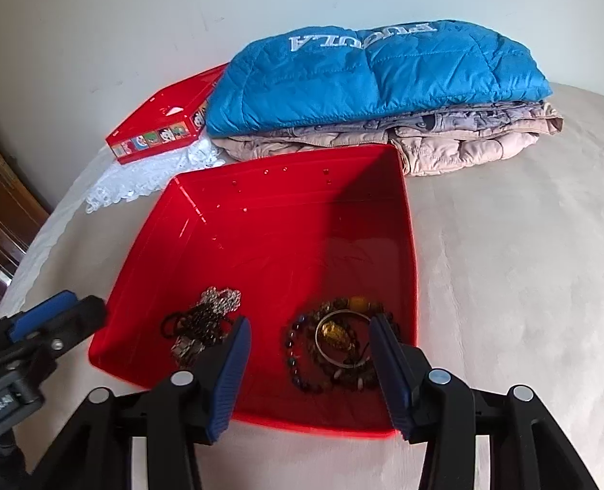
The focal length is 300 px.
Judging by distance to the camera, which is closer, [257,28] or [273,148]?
[273,148]

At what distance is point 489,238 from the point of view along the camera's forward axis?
0.235 metres

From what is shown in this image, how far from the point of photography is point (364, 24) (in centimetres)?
45.1

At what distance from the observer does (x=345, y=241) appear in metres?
0.278

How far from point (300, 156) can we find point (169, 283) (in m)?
0.195

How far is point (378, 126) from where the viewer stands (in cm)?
33.9

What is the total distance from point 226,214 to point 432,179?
24.2 cm

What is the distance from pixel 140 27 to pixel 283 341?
75.6 cm

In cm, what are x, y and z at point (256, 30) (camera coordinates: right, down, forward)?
(-9.8, -44.9, 49.4)

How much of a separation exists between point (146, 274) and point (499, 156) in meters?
0.405

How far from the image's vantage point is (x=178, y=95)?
0.629 meters

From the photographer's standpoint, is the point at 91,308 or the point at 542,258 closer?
the point at 91,308

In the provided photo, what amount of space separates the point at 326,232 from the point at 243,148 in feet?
0.698

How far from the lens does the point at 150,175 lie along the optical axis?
0.436m

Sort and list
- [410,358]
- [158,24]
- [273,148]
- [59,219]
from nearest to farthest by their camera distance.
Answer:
[410,358]
[273,148]
[158,24]
[59,219]

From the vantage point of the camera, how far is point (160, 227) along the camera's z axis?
0.961 feet

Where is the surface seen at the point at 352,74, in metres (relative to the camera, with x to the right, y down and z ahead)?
(0.059, -0.204, 0.308)

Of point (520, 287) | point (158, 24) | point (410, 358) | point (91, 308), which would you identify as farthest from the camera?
point (158, 24)

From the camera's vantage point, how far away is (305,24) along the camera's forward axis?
0.473m

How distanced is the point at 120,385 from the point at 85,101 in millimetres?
885

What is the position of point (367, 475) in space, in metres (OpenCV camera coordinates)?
(0.043, 0.155, 0.151)

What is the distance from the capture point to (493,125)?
0.283m

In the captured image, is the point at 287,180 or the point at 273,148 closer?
the point at 287,180
